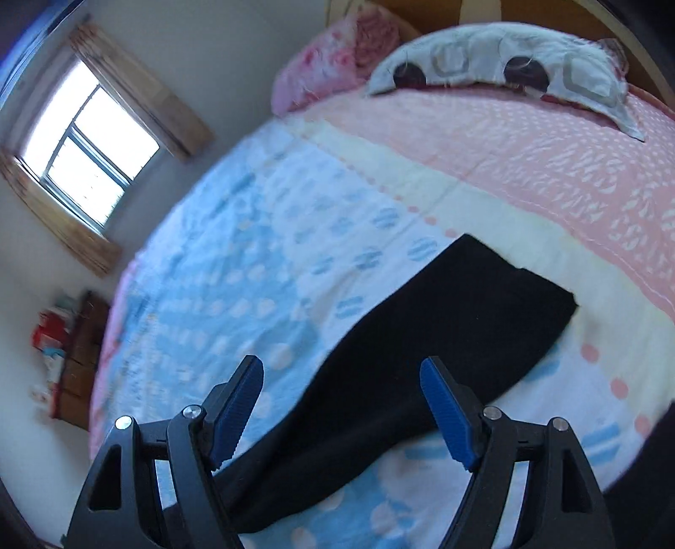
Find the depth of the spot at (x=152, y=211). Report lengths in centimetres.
163.3

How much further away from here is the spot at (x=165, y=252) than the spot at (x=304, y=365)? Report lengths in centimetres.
48.9

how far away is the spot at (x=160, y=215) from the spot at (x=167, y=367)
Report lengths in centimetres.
190.9

